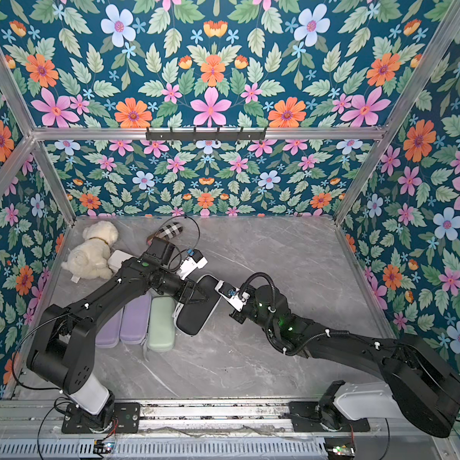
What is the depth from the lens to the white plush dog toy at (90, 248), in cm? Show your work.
True size ≈ 22.2 cm
Edge pixels: (86, 277), (94, 220)
Size in the image = sqrt((94 - 86)^2 + (277 - 220)^2) = 58 px
Focal length ≈ 280 px
Depth = focal length * true size / size in the image = 280 * 22.2 / 58 = 107.2 cm
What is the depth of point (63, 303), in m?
0.98
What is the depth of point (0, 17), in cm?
72.2
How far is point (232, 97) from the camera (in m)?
0.88
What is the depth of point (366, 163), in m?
1.04
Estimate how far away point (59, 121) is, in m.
0.93
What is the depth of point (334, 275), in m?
1.05
